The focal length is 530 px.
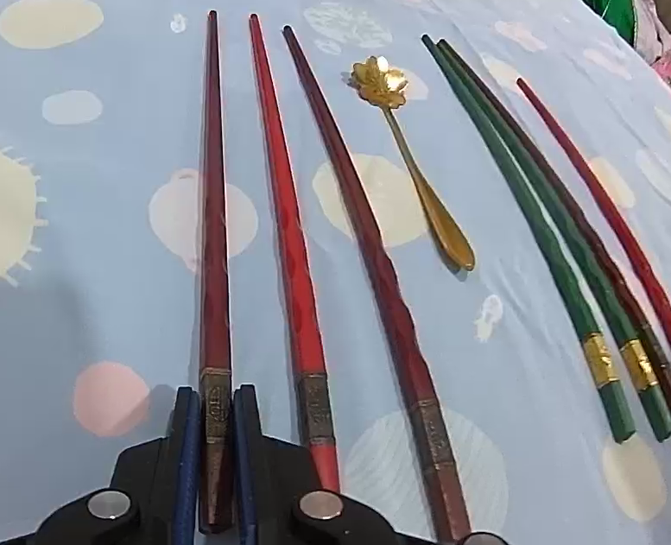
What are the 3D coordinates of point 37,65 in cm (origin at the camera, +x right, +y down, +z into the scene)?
(-12.1, -8.9, 18.5)

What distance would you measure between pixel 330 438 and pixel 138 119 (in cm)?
13.2

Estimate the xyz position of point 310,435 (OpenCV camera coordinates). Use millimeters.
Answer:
(-5, 41, 128)

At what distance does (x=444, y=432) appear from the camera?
140mm

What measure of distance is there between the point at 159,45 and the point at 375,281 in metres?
0.147

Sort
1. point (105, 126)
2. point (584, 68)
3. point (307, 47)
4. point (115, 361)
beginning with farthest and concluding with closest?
point (584, 68) > point (307, 47) > point (105, 126) > point (115, 361)

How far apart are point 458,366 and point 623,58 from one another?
1.424ft

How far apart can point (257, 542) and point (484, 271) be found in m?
0.139

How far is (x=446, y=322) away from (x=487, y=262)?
1.42 inches

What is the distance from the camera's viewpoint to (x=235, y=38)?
0.234 metres

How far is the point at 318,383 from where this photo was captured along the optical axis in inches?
5.45

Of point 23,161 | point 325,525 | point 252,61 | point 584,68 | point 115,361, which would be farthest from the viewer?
point 584,68

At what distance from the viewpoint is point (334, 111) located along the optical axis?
0.219 meters

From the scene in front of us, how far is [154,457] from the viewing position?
84 millimetres

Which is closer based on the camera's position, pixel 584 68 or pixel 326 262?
pixel 326 262

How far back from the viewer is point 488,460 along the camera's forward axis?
141 mm

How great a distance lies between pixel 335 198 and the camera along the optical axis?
7.28 inches

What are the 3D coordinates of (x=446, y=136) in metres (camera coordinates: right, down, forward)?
(0.052, -0.060, 0.232)

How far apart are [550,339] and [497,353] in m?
0.026

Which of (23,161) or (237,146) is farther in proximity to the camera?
(237,146)

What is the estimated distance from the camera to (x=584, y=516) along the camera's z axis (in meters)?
0.138

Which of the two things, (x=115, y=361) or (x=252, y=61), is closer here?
(x=115, y=361)

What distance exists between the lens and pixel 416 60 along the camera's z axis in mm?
271
